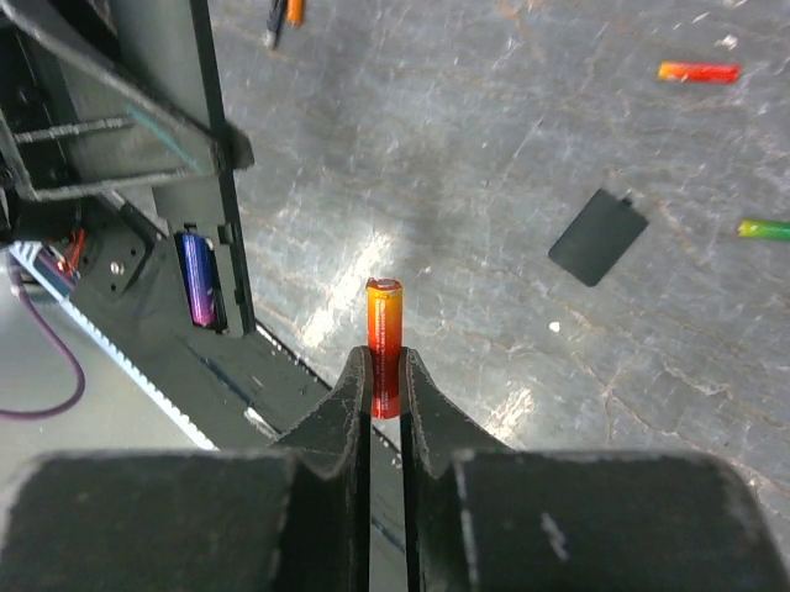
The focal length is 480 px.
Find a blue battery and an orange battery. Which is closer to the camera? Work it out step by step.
Blue battery: at (199, 268), depth ≈ 21.2 cm
Orange battery: at (385, 292), depth ≈ 13.5 cm
Depths: 13.5 < 21.2
Closer: orange battery
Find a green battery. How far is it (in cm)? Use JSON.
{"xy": [749, 228], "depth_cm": 28.8}
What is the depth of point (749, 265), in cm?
29.8
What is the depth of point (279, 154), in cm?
38.5
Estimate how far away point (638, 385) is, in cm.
32.3
